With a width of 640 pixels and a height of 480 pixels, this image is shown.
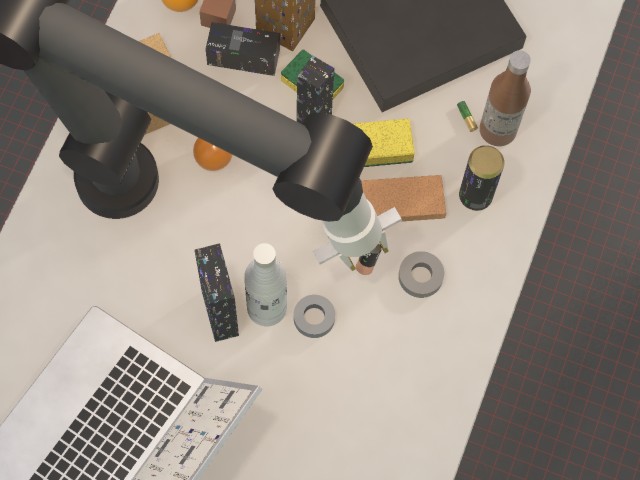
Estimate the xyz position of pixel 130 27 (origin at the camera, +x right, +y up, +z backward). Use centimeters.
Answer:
(-30.7, 34.4, -231.5)

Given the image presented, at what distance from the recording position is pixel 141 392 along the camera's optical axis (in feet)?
6.843

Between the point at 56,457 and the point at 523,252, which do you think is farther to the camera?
the point at 523,252

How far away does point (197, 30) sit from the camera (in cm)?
231.5

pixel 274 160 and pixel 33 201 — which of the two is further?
pixel 33 201

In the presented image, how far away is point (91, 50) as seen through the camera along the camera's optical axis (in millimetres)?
1775

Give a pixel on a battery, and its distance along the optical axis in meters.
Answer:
(368, 261), 2.070 meters

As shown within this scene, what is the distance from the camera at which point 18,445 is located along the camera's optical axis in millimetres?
2054

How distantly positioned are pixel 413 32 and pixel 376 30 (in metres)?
0.059

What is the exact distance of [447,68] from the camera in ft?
7.390

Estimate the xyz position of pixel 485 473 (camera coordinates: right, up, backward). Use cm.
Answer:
(32.1, -45.4, -277.9)

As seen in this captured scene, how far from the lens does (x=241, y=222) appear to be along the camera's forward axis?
219.7cm

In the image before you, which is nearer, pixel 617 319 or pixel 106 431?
pixel 106 431

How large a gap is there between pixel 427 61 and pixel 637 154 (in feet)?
3.045

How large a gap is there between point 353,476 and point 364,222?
383 mm

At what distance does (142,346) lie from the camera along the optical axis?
2111 mm

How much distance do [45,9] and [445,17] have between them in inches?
29.51

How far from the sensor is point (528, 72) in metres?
2.300
